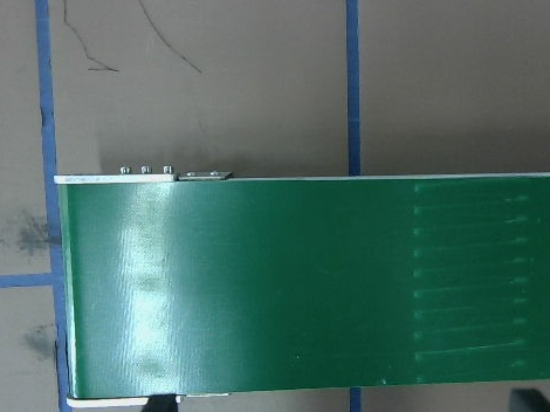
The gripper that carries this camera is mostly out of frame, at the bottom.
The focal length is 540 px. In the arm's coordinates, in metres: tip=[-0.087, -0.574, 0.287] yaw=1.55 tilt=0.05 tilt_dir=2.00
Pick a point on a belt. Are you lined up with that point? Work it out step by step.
Belt: at (329, 279)
Where the gripper would land: (299, 266)
Gap right in the image ≈ 0.021 m
Gap up in the image ≈ -0.010 m
Image right, in the arm's axes = (cos(yaw), sin(yaw)) = (cos(1.55), sin(1.55)) = (0.021, 1.000)
Image up, in the arm's axes = (-sin(yaw), cos(yaw)) = (-1.000, 0.021)
Move = gap right × image right + gap up × image up = 0.021 × (0.021, 1.000) + (-0.010) × (-1.000, 0.021) = (0.010, 0.021) m
Goal = tip + move = (-0.087, -0.574) + (0.010, 0.021) = (-0.077, -0.553) m
Length of the move = √(0.010² + 0.021²) = 0.023 m
Lined up (within 0.02 m)? 0.023 ≥ 0.02, so no
